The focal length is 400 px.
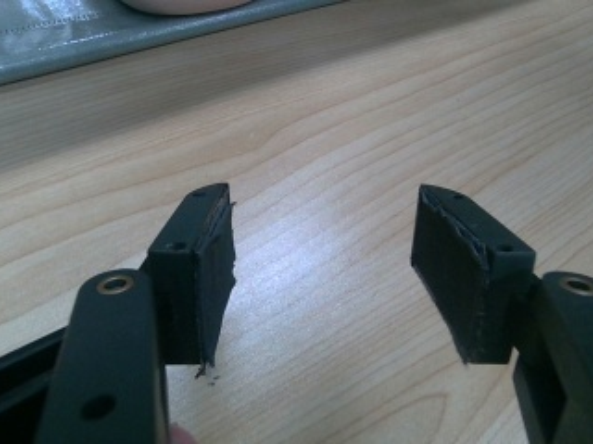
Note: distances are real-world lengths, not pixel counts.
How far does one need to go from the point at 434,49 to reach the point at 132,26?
17.0 cm

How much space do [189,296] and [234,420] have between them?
0.212 ft

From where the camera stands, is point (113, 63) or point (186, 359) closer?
point (186, 359)

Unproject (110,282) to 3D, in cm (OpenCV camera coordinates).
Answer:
(-3.5, 1.1, 7.5)

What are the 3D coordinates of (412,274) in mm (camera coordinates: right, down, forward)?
(46, 21, 160)

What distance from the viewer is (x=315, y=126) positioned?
0.624 ft

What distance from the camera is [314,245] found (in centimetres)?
15.9

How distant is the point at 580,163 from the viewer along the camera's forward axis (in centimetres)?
21.4

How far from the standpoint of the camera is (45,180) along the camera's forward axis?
0.150m

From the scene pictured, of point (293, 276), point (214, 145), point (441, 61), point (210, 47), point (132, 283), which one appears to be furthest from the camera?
point (441, 61)

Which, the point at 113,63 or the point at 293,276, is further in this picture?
the point at 113,63

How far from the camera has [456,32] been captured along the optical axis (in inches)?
10.03

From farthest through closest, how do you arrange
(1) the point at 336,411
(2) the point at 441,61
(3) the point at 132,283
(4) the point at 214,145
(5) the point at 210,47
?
(2) the point at 441,61 > (5) the point at 210,47 > (4) the point at 214,145 > (1) the point at 336,411 > (3) the point at 132,283

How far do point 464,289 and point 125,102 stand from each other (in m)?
0.158

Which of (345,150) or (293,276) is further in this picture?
(345,150)

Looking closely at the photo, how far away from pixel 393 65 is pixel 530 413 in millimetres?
199

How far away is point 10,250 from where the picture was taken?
5.31 inches

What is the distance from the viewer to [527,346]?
74 mm

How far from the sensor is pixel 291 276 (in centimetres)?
15.0

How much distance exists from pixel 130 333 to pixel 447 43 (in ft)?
0.834

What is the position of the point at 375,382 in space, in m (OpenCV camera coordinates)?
(0.027, 0.055, 0.136)

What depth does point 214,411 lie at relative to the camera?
12.3 cm
